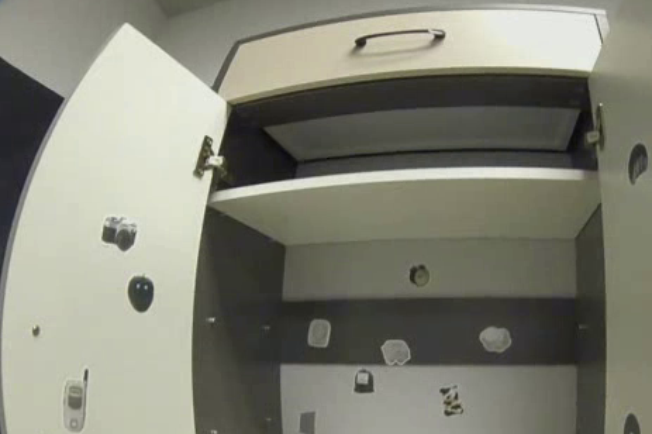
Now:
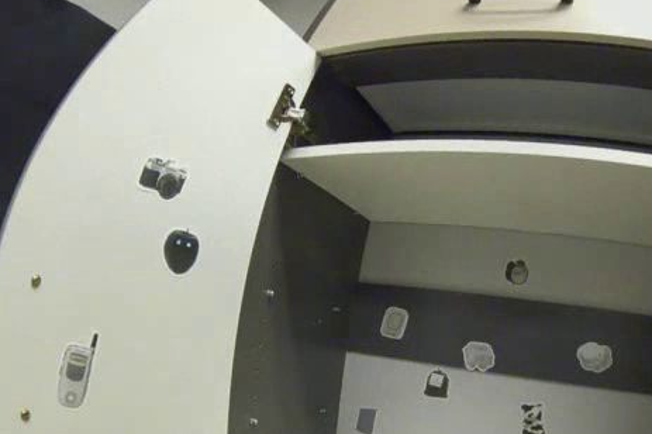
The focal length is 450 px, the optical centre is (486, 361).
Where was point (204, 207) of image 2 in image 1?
[154, 254]
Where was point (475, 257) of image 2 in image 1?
[381, 266]
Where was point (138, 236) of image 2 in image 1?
[107, 284]
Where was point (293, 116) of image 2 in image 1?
[213, 163]
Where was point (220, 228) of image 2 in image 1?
[168, 271]
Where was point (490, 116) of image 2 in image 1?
[380, 140]
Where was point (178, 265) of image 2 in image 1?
[140, 305]
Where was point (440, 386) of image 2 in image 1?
[366, 383]
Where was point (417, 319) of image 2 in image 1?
[338, 327]
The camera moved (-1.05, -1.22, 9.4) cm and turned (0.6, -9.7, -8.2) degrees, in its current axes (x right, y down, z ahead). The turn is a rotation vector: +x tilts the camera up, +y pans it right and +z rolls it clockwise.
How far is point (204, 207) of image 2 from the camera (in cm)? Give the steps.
In image 1: (154, 254)
Lens distortion: too large to triangulate
Depth by eye ≈ 30.8 cm
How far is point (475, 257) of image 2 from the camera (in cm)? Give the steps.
In image 1: (381, 266)
Lens distortion: too large to triangulate
Depth by eye ≈ 65.2 cm
